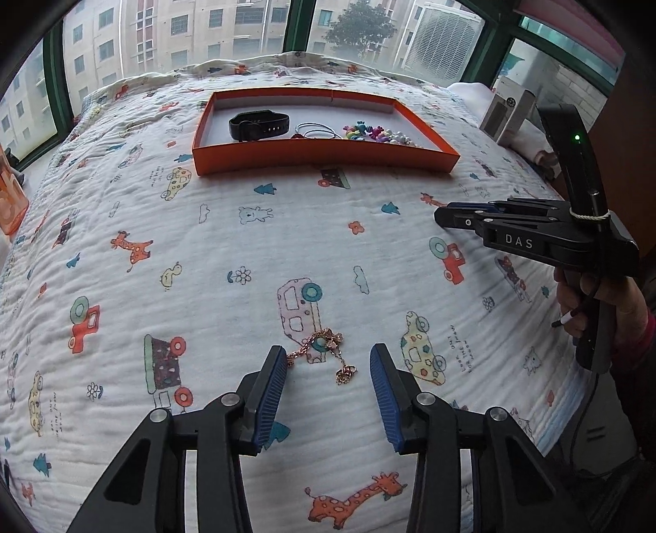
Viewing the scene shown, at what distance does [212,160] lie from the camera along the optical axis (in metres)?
0.190

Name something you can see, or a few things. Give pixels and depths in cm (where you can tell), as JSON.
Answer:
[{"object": "quilt", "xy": [204, 254], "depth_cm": 15.8}, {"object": "gold chain", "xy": [330, 336]}]

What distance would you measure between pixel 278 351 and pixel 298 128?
0.891ft

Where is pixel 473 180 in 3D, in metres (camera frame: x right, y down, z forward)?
(0.202, -0.147, 0.288)

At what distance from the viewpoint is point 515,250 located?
129mm

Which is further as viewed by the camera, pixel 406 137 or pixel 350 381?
pixel 406 137

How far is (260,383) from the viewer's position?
85 millimetres

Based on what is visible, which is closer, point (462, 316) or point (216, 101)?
point (462, 316)

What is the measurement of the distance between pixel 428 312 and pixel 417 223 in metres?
0.088

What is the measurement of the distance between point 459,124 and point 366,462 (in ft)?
2.084

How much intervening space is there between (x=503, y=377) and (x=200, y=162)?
1.003ft

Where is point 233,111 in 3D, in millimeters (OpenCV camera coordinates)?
(-135, -247, 278)

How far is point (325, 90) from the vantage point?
308 millimetres

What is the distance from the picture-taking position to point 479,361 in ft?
0.487

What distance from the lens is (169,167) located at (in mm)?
202

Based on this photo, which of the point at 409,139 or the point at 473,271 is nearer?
the point at 473,271

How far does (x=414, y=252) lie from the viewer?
0.190 metres

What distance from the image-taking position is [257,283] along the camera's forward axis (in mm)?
154
